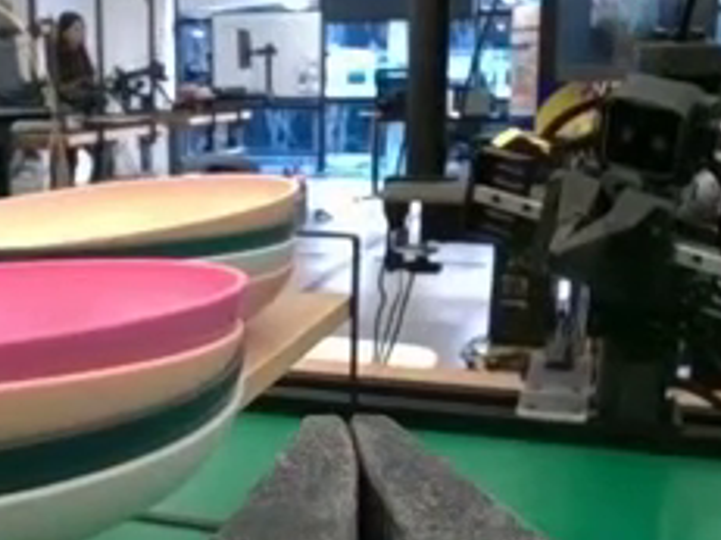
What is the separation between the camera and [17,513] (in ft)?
0.727

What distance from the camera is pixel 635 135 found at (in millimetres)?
601

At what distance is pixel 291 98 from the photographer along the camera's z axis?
5.314 m

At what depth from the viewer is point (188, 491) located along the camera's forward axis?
0.664m

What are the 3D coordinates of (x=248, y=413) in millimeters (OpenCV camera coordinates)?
(-94, 118, 821)

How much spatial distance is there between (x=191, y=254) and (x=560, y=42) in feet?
2.674

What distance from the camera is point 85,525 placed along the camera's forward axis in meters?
0.236

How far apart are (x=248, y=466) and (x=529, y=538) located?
65.0cm

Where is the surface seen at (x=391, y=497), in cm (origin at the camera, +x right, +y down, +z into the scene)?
(0.2, 1.9, 8.4)

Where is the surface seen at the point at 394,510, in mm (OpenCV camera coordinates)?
(3, 19, 82)

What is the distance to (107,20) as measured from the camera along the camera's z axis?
5.489 metres

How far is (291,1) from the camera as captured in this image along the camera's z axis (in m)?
5.341

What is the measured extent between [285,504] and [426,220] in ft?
3.674

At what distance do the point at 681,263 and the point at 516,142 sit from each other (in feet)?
1.852

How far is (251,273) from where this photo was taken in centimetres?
42.1

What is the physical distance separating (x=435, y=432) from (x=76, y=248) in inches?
17.93

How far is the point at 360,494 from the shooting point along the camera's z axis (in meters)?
0.086

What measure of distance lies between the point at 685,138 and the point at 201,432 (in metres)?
0.410
